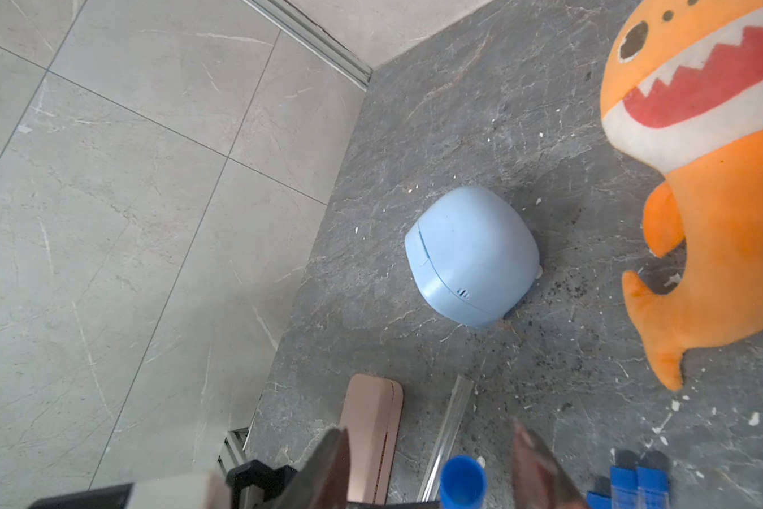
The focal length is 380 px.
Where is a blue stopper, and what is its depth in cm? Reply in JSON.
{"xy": [463, 481], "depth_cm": 12.6}
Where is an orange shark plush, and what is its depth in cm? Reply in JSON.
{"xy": [735, 42], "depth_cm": 18.8}
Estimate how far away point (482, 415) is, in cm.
32.5
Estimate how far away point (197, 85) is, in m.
0.658
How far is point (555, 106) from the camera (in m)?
0.384
